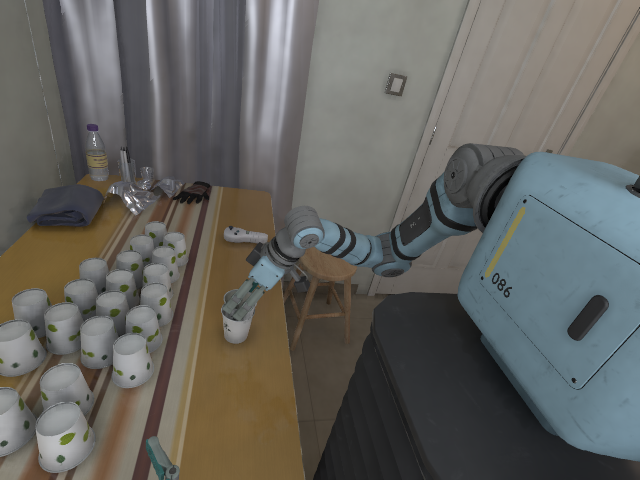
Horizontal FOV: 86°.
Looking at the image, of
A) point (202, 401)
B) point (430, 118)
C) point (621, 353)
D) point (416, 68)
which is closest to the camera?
point (621, 353)

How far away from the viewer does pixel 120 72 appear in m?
1.320

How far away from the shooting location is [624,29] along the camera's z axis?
160.0 centimetres

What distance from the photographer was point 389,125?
65.06 inches

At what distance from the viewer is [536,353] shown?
34.0 cm

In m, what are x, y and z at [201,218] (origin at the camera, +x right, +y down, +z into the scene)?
(-0.412, -0.075, 1.188)

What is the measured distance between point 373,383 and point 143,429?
0.409 m

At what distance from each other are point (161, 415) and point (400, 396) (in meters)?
0.453

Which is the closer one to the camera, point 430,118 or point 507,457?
point 507,457

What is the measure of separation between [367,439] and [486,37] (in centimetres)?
170.8

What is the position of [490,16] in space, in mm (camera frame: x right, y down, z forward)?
(734, -963, 1472)

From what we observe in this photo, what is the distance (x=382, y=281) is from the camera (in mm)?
2198

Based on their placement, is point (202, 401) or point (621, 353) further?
point (202, 401)

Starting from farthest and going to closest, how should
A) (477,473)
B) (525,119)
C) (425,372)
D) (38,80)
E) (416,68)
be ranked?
(525,119), (416,68), (38,80), (425,372), (477,473)

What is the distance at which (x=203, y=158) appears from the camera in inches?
60.80

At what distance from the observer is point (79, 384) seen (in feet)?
1.813

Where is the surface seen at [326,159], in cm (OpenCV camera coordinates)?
(3.2, -39.8, 169.0)

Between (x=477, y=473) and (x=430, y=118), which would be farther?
(x=430, y=118)

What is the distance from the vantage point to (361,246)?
681mm

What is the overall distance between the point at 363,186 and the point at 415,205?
1.128ft

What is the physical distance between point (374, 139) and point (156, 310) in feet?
4.255

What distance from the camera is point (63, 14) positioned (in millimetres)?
1164

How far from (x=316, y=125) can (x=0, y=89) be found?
1086 millimetres
